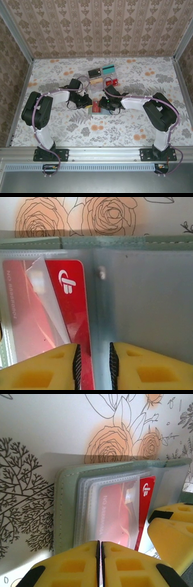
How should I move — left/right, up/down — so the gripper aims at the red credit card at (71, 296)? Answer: 0.010 m left, 0.020 m up.
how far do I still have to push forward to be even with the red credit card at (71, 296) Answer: 0.012 m.
